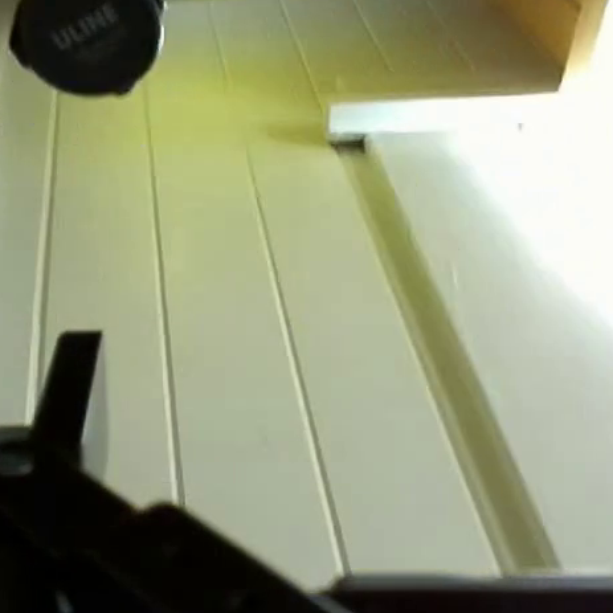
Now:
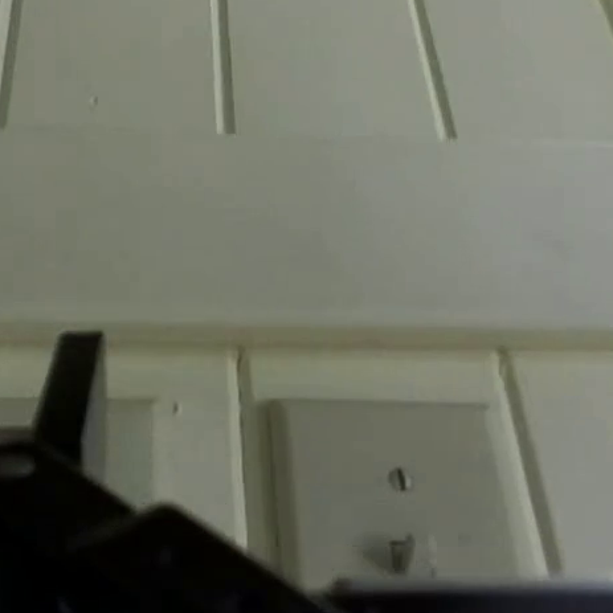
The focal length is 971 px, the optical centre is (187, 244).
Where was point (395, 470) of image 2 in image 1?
out of view
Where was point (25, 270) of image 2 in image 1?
out of view
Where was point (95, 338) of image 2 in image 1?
on the gripper
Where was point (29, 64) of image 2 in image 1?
out of view
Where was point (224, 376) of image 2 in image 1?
out of view
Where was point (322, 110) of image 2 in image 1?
out of view
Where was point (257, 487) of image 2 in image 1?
out of view
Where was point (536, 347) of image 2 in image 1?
out of view
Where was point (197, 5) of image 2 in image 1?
hidden
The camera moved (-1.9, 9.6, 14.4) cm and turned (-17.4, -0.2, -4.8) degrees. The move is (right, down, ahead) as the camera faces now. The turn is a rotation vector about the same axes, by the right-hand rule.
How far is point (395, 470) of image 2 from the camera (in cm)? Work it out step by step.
Match in image 1: out of view, so can't triangulate
Depth by eye ≈ 27.2 cm
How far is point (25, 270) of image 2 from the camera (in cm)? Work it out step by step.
Match in image 1: out of view, so can't triangulate
Depth by eye ≈ 28.9 cm
